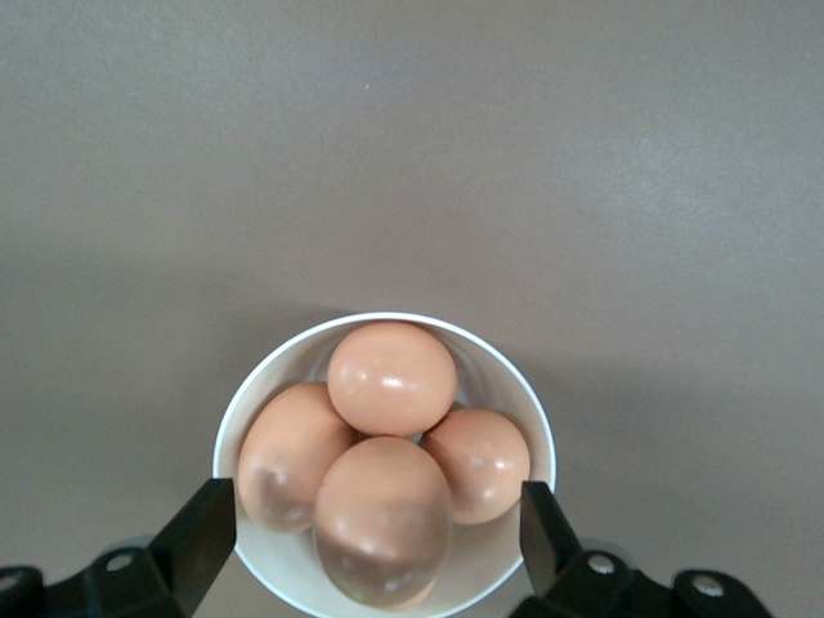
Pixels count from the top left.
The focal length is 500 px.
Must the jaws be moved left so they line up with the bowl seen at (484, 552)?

No

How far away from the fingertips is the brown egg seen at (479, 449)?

3.5 cm

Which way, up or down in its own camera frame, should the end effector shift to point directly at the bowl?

Down

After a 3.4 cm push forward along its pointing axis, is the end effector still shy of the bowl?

No

